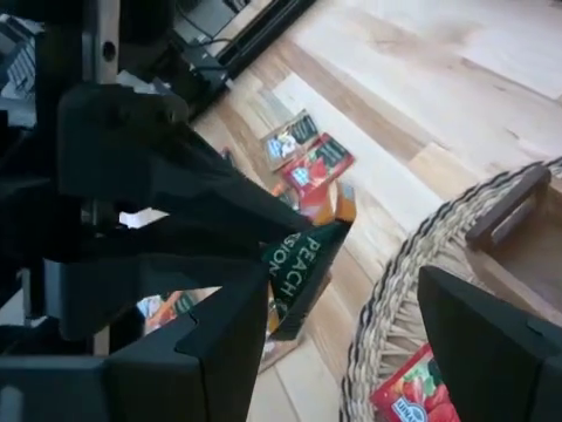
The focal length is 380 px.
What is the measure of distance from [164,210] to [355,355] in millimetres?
251

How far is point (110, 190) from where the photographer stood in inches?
4.57

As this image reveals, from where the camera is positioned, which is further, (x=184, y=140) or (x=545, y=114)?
(x=545, y=114)

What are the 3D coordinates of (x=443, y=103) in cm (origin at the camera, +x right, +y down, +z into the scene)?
(17.0, -11.2, 38.6)

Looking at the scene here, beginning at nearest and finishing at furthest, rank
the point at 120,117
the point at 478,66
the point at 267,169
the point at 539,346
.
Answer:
the point at 539,346
the point at 120,117
the point at 478,66
the point at 267,169

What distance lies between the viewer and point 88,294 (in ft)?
0.412

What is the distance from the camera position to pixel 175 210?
4.73 inches

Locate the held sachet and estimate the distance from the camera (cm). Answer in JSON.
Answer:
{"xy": [305, 272], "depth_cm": 10.7}

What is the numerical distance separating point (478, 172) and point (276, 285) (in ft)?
0.944

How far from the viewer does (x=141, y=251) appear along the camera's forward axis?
0.424ft

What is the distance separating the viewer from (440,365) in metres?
0.090

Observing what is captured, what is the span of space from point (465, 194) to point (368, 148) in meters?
0.124

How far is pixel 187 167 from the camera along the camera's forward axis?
0.125 metres

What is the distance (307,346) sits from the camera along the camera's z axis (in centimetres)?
34.8

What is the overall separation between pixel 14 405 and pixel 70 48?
0.115 metres

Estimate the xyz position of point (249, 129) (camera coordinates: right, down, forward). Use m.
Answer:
(-0.044, -0.118, 0.557)

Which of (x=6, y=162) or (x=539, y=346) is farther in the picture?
(x=6, y=162)

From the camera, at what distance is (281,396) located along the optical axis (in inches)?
13.35
